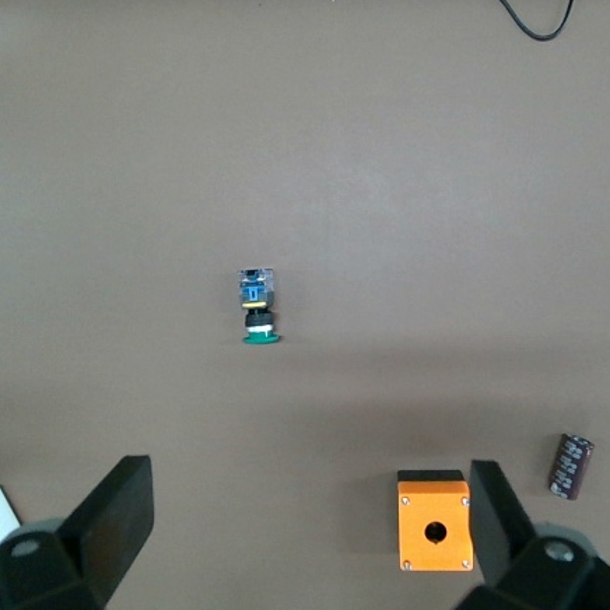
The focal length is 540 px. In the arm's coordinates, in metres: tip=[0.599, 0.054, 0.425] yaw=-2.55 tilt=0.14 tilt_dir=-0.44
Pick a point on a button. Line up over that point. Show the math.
Button: pixel (259, 309)
Going straight down, the gripper lands at: (367, 331)
Gap right in the image: about -0.114 m
Gap up in the image: about 0.026 m
Image right, in the arm's axes = (cos(yaw), sin(yaw)) = (cos(-2.55), sin(-2.55)) = (-0.830, -0.558)
Image up, in the arm's axes = (-sin(yaw), cos(yaw)) = (0.558, -0.830)
Move = gap right * image right + gap up * image up = -0.114 * (-0.830, -0.558) + 0.026 * (0.558, -0.830) = (0.109, 0.042) m
Target = tip + move = (0.599, 0.054) + (0.109, 0.042) = (0.708, 0.096) m
Distance to move = sqrt(0.109^2 + 0.042^2) = 0.117 m
Lined up already (within 0.02 m)? 0.117 >= 0.02, so no
